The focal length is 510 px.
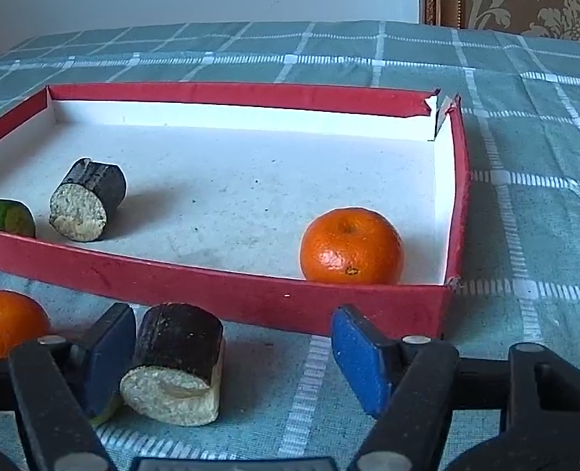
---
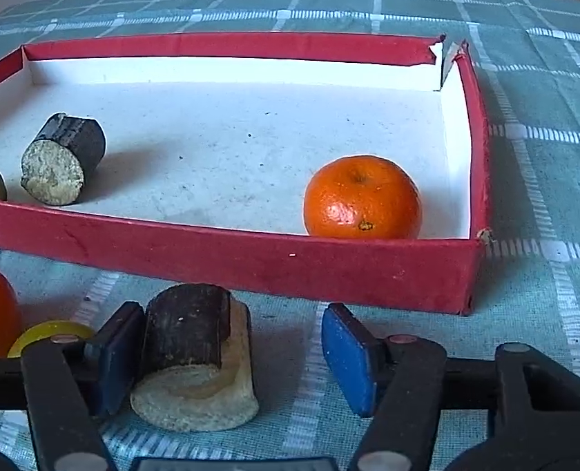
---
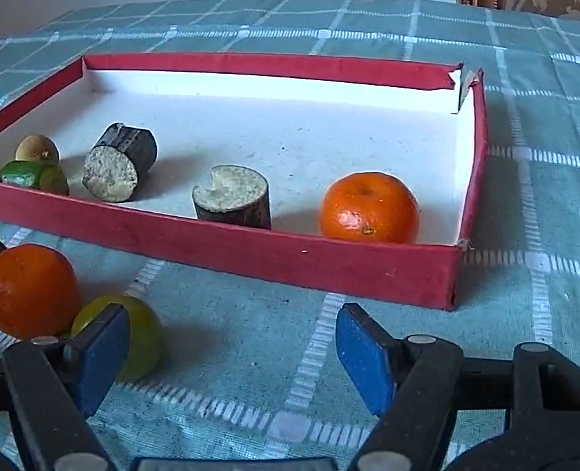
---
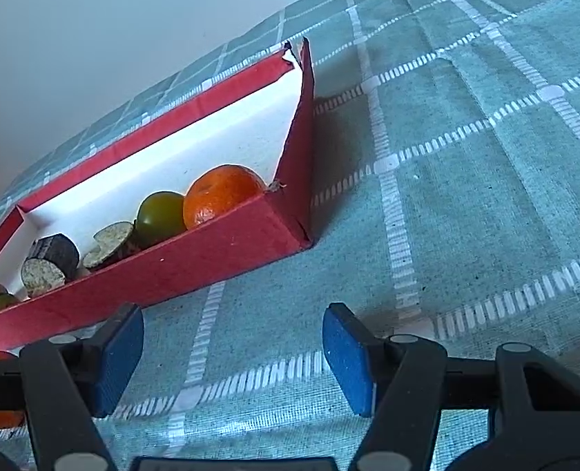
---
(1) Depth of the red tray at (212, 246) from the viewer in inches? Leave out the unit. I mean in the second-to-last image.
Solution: 8.8
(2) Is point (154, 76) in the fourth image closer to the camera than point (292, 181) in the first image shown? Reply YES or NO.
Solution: NO
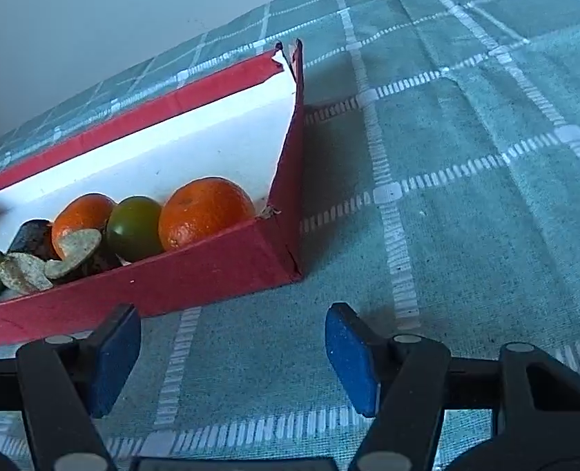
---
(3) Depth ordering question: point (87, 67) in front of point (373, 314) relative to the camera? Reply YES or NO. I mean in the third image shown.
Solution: NO
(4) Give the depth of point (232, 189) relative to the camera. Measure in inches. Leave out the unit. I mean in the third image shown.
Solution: 9.2
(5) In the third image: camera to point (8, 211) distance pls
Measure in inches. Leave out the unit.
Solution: 10.5
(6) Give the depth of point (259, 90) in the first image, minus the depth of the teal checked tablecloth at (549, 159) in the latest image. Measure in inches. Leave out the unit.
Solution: 6.4
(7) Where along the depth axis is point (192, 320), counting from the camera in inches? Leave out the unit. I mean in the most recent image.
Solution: 8.5
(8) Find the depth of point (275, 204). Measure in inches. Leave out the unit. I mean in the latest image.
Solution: 7.9
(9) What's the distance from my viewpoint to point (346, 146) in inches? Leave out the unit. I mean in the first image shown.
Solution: 13.6
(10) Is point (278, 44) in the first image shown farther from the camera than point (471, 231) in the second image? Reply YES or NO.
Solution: YES
